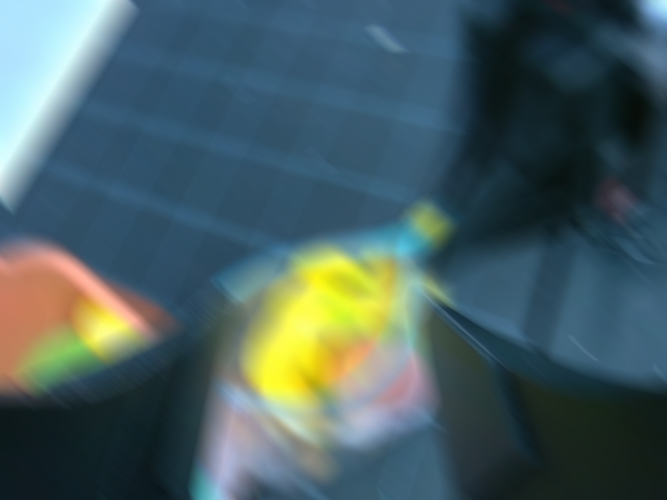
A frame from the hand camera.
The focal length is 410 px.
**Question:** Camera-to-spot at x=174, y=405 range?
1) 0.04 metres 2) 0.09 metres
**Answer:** 2) 0.09 metres

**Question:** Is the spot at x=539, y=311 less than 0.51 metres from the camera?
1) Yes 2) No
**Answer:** 1) Yes

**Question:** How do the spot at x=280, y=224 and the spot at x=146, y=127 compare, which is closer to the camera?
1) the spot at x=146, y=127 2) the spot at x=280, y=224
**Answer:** 2) the spot at x=280, y=224

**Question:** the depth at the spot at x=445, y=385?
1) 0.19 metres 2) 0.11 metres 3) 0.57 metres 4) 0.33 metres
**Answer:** 2) 0.11 metres

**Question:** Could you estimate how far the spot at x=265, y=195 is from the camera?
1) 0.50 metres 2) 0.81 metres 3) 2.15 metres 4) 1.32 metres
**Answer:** 1) 0.50 metres

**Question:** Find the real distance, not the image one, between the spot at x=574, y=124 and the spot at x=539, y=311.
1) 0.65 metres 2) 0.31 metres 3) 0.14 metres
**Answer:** 2) 0.31 metres

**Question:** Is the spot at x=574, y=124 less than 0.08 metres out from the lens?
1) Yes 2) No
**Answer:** 2) No

